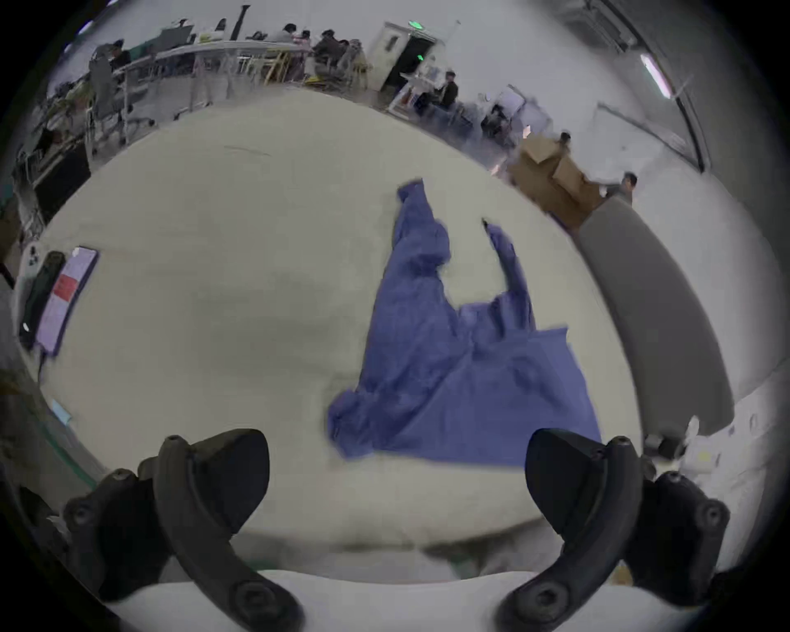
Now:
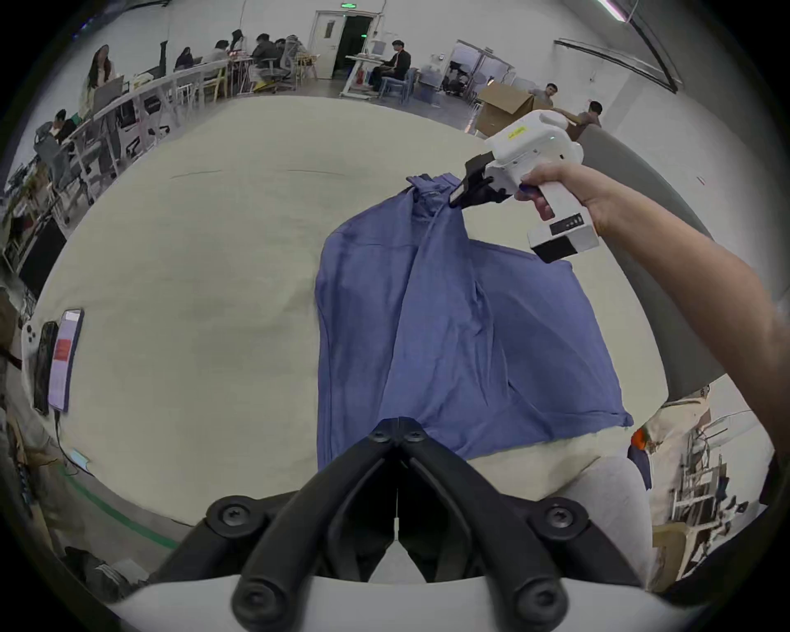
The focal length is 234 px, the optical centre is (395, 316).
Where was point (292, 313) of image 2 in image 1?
[317, 317]
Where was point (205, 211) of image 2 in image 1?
[240, 189]
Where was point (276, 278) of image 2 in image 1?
[305, 278]
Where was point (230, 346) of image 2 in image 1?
[248, 335]
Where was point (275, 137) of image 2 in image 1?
[318, 134]
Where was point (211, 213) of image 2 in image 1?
[246, 193]
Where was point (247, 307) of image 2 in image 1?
[272, 299]
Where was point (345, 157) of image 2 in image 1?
[382, 174]
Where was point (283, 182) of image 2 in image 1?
[322, 183]
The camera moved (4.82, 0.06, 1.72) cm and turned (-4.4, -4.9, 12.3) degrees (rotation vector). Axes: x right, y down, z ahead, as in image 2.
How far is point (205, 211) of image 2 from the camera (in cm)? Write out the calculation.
Match in image 1: (240, 189)
Lens distortion: too large to triangulate
Depth ≈ 27.9 cm
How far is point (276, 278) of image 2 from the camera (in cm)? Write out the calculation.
Match in image 1: (305, 278)
Lens distortion: too large to triangulate
Depth ≈ 26.3 cm
